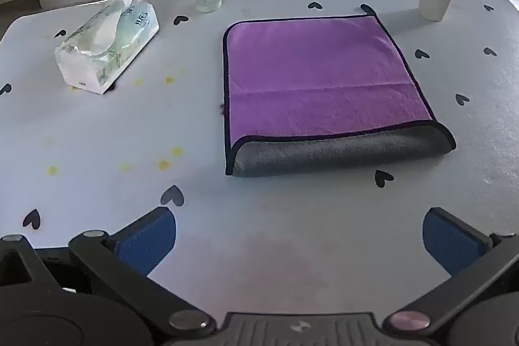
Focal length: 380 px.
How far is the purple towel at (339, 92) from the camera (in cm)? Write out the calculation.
Physical span ≈ 29.3 cm
Opposite edges: (225, 99), (419, 88)
Apparent span = sqrt((419 - 225)^2 + (99 - 88)^2) = 194 px
Distance = focal length * physical span / apparent span = 380 * 29.3 / 194 = 57.4 cm
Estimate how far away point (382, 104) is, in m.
0.53
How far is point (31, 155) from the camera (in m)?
0.43
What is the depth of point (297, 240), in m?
0.39
